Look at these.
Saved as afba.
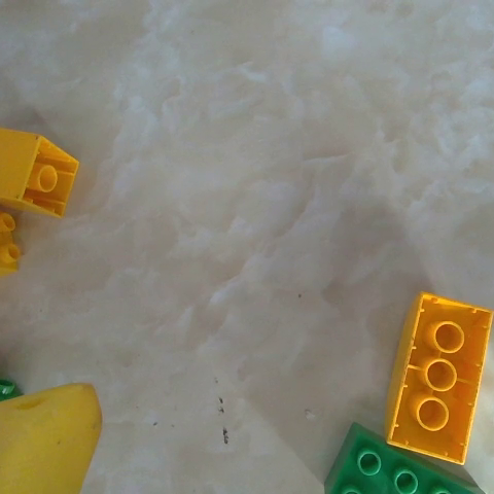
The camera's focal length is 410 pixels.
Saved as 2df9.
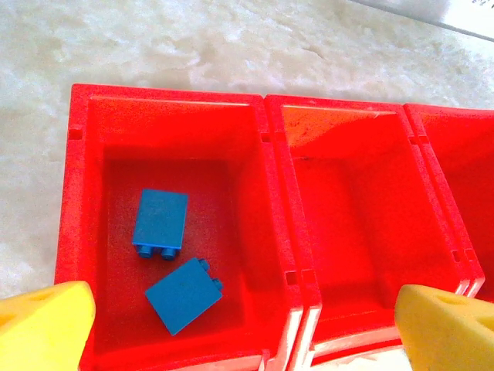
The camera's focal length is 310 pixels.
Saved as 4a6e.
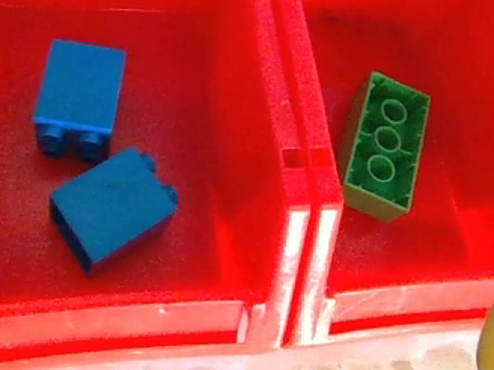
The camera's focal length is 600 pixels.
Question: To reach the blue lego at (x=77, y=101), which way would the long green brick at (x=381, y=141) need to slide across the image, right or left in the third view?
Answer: left

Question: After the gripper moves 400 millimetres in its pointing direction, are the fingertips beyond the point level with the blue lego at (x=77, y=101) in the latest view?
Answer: yes

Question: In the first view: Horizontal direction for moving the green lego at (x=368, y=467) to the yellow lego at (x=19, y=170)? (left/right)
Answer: left

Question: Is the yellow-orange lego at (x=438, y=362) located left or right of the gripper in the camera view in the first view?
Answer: right

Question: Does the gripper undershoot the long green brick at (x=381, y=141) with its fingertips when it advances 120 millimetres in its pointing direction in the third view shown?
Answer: yes

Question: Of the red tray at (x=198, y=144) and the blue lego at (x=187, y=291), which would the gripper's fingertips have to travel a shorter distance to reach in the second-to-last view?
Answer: blue lego

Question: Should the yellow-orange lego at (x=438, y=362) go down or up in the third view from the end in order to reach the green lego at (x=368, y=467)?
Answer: down

